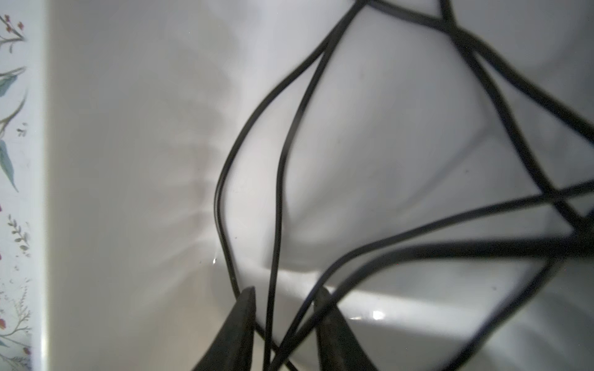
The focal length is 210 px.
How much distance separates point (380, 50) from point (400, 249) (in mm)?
76

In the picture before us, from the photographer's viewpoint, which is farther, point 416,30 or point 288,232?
point 288,232

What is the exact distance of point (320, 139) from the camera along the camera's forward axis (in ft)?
0.293

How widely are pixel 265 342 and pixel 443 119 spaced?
4.85 inches

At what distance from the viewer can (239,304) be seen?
0.081 meters

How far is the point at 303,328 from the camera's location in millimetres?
93

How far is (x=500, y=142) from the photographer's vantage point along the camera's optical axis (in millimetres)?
75

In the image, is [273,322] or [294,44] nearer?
[294,44]

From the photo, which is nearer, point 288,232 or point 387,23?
point 387,23

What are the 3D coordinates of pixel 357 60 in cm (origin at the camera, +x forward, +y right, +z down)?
(8.1, 2.8, -4.4)

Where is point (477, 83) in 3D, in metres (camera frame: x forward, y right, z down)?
(0.074, 0.068, -0.032)

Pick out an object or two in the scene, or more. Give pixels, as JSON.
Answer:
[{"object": "cable", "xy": [280, 183]}]

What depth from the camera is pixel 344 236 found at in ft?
0.310

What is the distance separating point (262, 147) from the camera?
0.311ft

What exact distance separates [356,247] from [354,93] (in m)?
0.062

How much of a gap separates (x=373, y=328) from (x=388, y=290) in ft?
0.065

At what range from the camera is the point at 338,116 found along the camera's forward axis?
0.283ft

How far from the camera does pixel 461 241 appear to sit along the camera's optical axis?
0.276 feet
